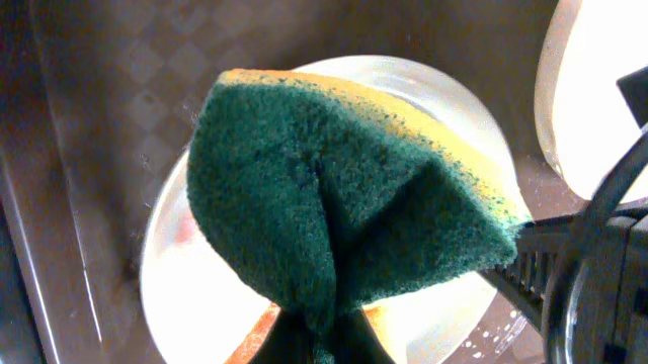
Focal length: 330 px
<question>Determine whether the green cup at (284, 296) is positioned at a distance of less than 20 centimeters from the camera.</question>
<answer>green cup not found</answer>
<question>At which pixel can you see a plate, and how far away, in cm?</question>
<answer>(192, 273), 15 centimeters</answer>
